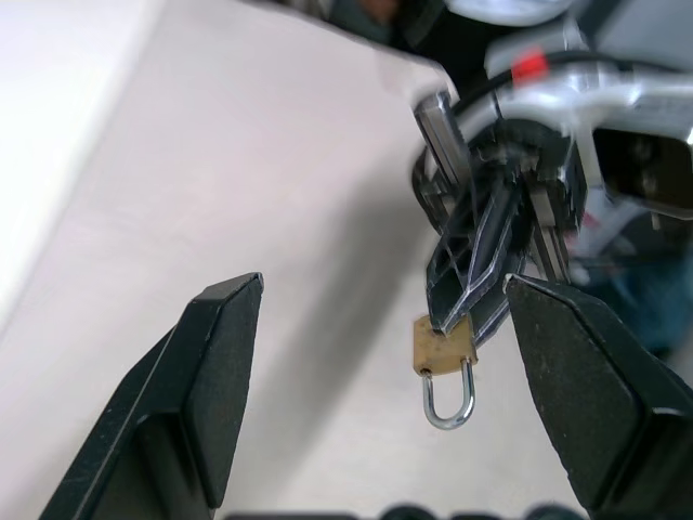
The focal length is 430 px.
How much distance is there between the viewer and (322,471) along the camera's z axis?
8.30 inches

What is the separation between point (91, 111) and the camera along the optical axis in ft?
1.057

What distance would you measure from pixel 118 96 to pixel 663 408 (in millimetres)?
399

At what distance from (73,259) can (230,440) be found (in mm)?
210

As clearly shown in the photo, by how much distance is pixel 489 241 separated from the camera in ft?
0.479

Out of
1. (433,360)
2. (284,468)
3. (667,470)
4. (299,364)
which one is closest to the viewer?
(667,470)

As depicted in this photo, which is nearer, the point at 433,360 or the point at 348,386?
the point at 433,360

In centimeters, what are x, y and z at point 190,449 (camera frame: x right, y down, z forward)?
(-2.3, 2.8, 6.3)

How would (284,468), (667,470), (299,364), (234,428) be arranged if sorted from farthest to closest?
(299,364), (284,468), (234,428), (667,470)

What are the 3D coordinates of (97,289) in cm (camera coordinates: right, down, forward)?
(-13.5, 1.5, 23.1)

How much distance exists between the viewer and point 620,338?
0.228 feet

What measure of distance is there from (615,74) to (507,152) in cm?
4.7

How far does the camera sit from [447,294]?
141 mm

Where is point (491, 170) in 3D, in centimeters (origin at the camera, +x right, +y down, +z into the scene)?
(5.7, -3.6, 16.7)

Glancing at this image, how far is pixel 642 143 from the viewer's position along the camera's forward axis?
151mm

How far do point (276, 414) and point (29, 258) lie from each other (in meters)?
0.158

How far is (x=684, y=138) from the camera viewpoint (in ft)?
0.454

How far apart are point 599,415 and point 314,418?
17.9cm

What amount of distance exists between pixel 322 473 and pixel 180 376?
0.171 meters

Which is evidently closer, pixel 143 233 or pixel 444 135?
pixel 444 135

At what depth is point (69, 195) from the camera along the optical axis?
10.40 inches

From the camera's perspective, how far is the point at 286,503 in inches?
7.71
